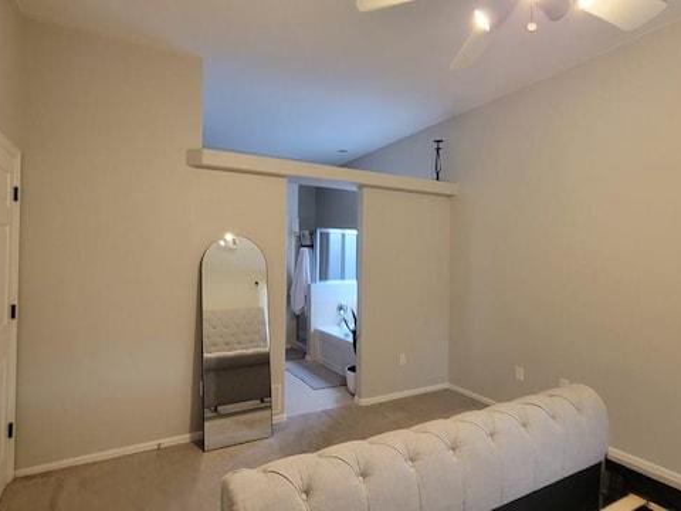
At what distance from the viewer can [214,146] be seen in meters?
5.40

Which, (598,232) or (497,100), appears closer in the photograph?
(598,232)

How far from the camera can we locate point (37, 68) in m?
2.53

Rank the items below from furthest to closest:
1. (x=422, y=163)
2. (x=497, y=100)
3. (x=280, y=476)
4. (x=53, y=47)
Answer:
1. (x=422, y=163)
2. (x=497, y=100)
3. (x=53, y=47)
4. (x=280, y=476)

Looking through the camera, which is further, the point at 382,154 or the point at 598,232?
the point at 382,154

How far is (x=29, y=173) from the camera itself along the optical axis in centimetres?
249

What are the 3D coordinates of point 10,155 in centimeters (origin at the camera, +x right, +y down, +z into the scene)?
(-192, -58, 225)

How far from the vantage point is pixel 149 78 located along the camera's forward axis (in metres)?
2.88

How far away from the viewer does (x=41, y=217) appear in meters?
2.52

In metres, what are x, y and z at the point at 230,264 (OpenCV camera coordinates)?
(-0.87, 0.07, 3.12)

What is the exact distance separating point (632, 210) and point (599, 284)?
22.2 inches

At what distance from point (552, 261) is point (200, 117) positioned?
305cm

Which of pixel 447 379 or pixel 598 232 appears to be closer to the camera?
pixel 598 232

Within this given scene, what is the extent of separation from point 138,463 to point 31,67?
106 inches

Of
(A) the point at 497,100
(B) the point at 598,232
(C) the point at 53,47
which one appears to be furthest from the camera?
(A) the point at 497,100

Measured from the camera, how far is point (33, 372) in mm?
2498

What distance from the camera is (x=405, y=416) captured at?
11.7ft

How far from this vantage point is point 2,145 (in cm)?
208

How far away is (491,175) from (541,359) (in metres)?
1.72

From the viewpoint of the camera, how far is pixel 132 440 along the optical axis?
280cm

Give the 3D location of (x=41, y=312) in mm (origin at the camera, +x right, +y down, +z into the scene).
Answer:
(-1942, 373, 2519)

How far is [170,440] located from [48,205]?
73.2 inches

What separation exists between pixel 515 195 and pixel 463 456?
2898mm
